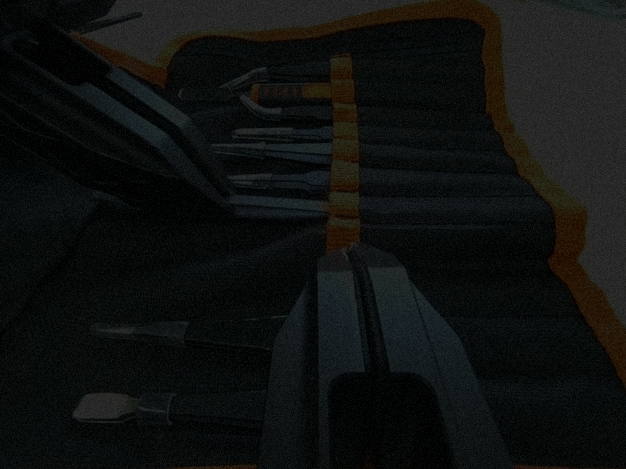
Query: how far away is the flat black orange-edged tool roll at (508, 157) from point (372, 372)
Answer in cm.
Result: The distance from point (372, 372) to the flat black orange-edged tool roll at (508, 157) is 12.1 centimeters.
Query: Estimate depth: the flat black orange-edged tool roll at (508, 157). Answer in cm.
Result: The flat black orange-edged tool roll at (508, 157) is at a depth of 14.8 centimeters.
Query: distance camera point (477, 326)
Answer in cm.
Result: Measured from the camera, point (477, 326) is 10.1 centimeters away.
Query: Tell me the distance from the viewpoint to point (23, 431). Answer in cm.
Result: The distance from the camera to point (23, 431) is 9.3 centimeters.
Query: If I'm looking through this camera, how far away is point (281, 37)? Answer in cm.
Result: The depth at point (281, 37) is 19.9 centimeters.
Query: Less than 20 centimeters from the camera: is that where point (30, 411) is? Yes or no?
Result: yes
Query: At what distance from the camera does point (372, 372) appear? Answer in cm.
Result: From the lens, point (372, 372) is about 6.1 centimeters away.
